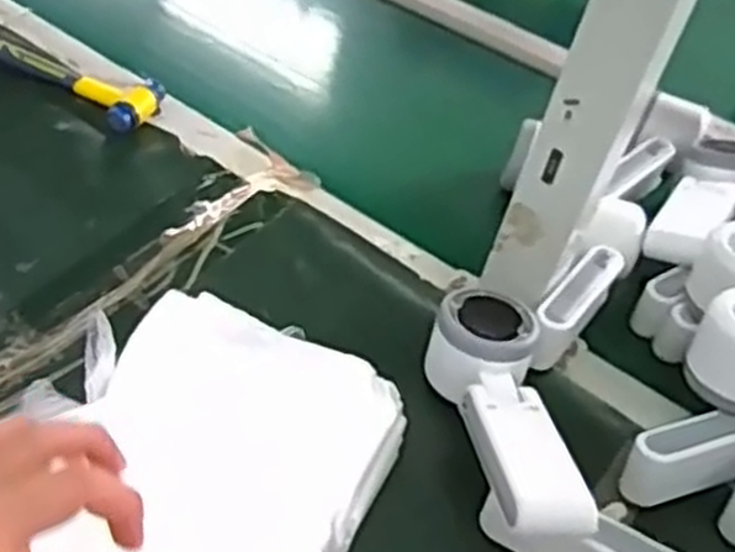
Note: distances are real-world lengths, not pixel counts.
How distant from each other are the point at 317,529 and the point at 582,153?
24.9 cm

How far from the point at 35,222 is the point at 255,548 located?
0.301m

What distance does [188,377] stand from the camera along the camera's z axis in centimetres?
51.3

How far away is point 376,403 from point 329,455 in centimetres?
4.4

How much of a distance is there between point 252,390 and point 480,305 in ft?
0.494

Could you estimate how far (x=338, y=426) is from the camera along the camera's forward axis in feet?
1.694

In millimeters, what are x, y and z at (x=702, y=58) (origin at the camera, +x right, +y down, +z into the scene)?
(392, -263, 1182)

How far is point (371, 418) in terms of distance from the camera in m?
0.526

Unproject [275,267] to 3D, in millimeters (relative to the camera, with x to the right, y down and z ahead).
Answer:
(-66, -6, 630)

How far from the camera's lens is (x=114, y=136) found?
2.341ft

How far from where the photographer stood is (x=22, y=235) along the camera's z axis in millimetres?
621

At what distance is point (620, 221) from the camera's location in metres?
0.672

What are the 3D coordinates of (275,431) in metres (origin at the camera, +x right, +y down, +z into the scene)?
(-0.053, 0.084, 0.506)

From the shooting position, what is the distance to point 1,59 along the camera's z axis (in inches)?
29.10

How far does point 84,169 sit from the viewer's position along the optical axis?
2.221 ft

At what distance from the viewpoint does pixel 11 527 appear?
13.16 inches
